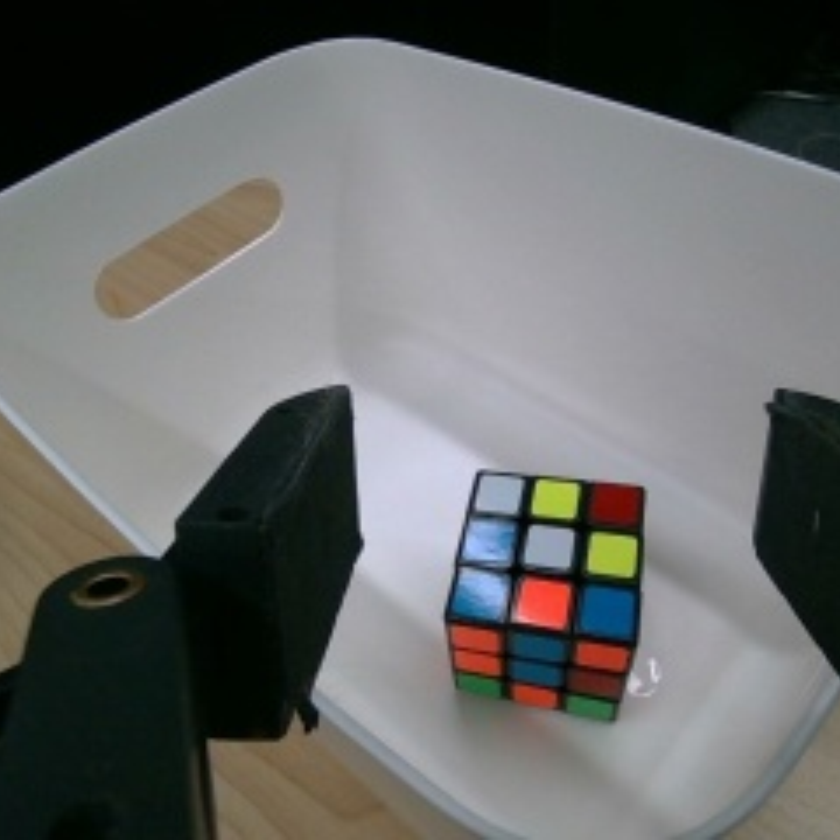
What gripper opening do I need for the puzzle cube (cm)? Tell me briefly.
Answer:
Maybe 5.4 centimetres.
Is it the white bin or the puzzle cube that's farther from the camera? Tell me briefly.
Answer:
I'd go with the white bin.
